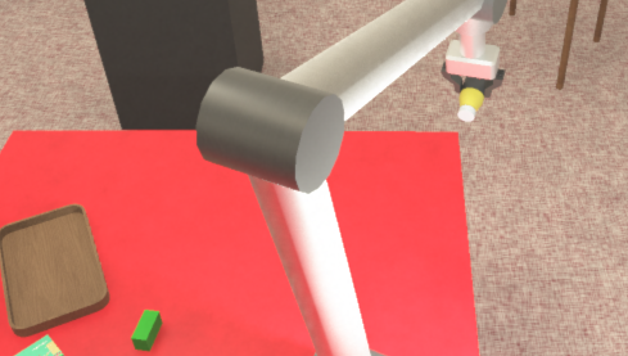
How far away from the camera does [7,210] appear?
1.661m

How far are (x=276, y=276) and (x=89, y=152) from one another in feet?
1.901

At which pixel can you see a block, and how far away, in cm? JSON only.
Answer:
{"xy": [147, 330], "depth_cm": 137.1}

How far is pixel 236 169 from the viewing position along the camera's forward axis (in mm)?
715

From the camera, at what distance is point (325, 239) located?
2.727 feet

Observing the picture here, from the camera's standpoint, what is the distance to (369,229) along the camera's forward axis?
5.080 ft

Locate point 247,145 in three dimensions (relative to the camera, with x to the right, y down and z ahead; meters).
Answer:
(-0.058, -0.028, 0.685)

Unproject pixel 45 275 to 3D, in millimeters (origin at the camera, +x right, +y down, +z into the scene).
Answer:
(-502, 182, 1519)

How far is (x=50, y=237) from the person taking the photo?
5.222ft

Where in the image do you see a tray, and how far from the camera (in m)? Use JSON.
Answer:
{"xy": [50, 270], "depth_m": 1.528}

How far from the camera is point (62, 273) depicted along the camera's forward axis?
1521 mm

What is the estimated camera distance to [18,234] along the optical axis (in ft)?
5.260

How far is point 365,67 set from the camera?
0.811 meters
